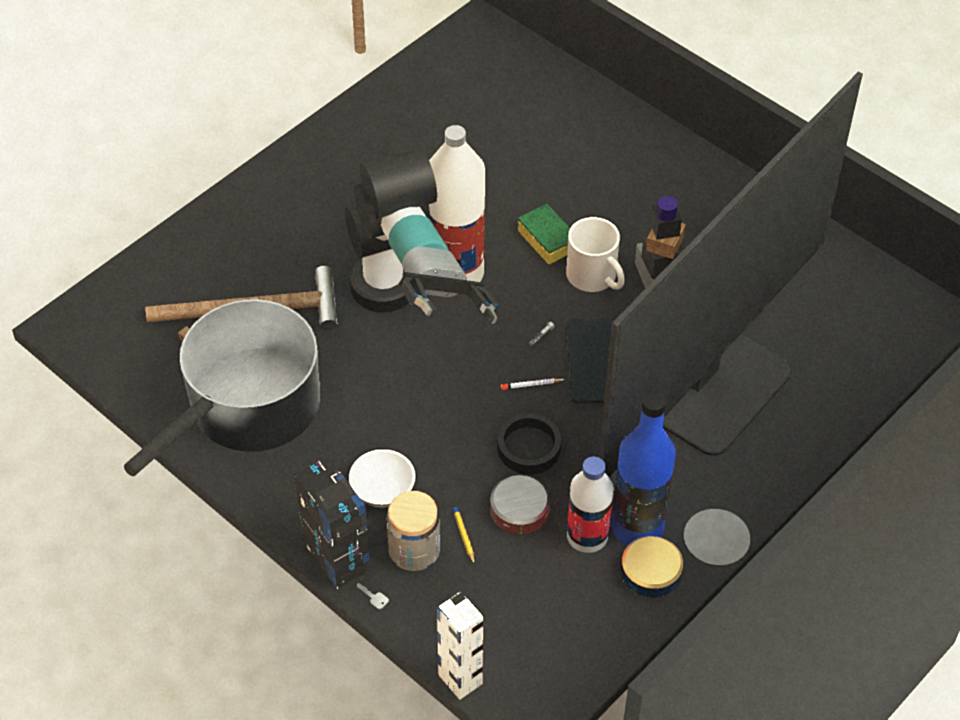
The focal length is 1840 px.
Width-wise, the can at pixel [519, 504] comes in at 0.08 metres.
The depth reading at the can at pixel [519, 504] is 2.63 metres.
